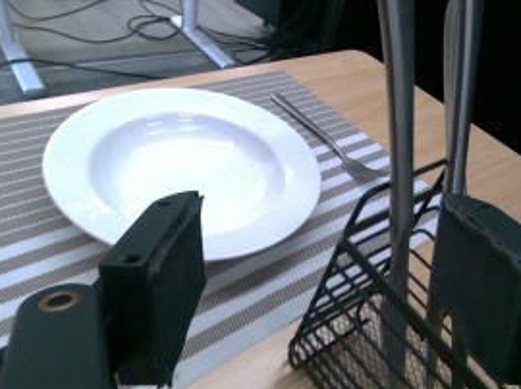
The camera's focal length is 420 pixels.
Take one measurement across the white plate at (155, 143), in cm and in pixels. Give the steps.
Actual size ≈ 20.6 cm
Edges: (46, 150), (319, 192)
Apparent size = √((319 - 46)² + (192 - 150)²) = 276 px
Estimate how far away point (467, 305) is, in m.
0.09
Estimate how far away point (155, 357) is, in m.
0.08
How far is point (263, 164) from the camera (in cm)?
37.7
